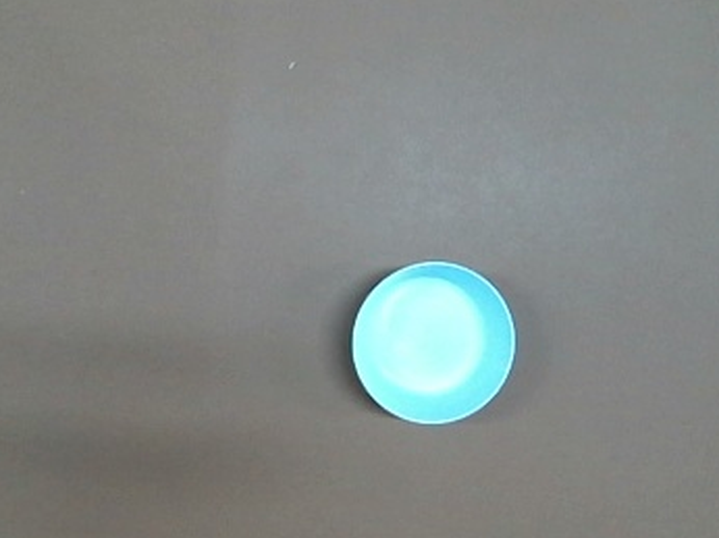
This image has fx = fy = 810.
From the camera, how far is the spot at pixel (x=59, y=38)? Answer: 24 inches, roughly.
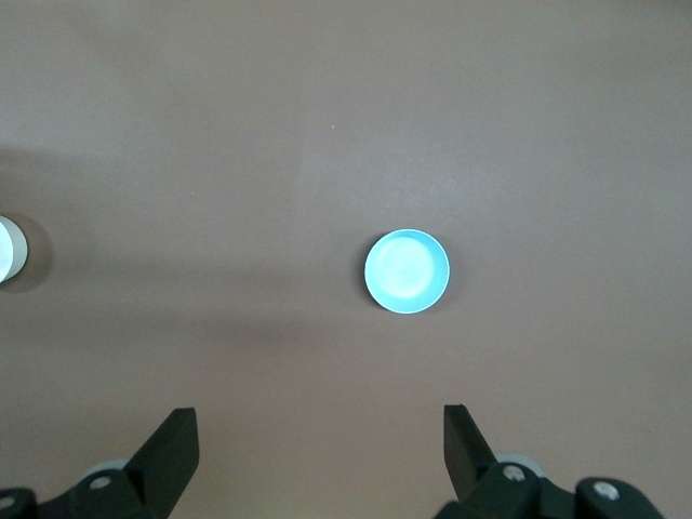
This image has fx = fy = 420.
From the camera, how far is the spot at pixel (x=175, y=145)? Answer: 24 inches, roughly.
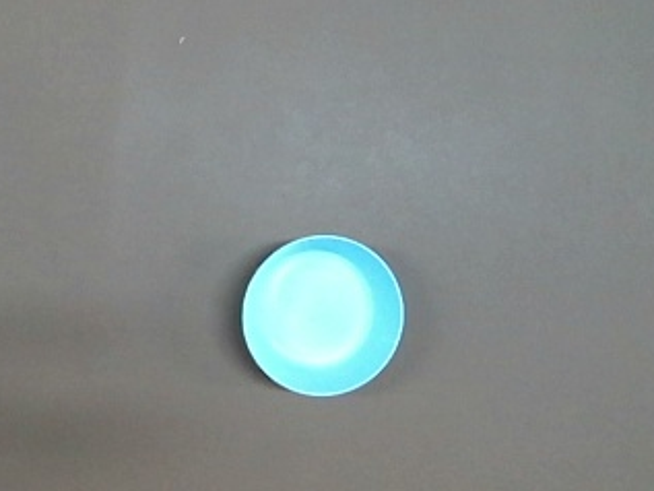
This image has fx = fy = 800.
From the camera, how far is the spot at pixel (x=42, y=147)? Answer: 24 inches, roughly.
